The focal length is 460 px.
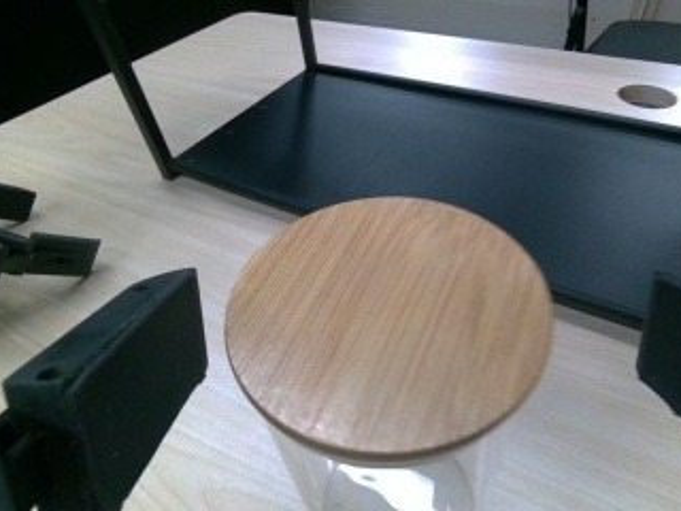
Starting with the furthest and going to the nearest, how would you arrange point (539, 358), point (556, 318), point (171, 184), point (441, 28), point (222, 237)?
1. point (441, 28)
2. point (171, 184)
3. point (222, 237)
4. point (556, 318)
5. point (539, 358)

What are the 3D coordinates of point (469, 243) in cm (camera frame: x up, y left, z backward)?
(0.3, -3.0, -10.6)

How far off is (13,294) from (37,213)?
8.8 centimetres

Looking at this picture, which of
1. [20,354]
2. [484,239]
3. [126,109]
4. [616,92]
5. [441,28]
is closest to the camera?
[484,239]

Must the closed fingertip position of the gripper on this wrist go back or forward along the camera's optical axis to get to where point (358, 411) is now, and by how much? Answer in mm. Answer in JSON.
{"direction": "back", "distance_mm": 31}

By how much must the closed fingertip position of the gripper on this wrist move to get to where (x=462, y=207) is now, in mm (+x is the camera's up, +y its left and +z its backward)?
(38, -62, -185)

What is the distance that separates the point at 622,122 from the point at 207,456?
360 millimetres

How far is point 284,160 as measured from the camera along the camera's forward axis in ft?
1.184

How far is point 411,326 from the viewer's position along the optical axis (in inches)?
3.59

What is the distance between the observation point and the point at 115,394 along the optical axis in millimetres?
67

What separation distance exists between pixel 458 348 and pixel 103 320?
0.198 ft

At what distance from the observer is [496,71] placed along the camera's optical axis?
0.466 metres

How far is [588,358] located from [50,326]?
292mm

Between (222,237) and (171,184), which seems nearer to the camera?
(222,237)

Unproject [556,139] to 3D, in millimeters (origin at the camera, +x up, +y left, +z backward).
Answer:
(88, -165, -339)

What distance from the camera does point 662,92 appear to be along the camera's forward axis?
40.5 centimetres

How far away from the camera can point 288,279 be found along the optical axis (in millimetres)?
104

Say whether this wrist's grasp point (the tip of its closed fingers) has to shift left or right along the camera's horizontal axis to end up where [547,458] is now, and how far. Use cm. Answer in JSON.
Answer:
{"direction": "right", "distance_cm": 7.0}

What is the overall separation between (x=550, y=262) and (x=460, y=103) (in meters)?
0.195

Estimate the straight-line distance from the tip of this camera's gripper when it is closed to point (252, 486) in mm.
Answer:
137

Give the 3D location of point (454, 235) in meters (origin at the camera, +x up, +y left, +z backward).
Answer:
(0.005, -0.027, -0.109)

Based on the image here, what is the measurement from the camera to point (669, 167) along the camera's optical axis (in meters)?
0.302

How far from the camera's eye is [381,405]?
0.080 metres

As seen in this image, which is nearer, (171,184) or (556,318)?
(556,318)

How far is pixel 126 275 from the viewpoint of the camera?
0.301 metres

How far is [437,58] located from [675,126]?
0.853ft

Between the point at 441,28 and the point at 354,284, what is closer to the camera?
the point at 354,284
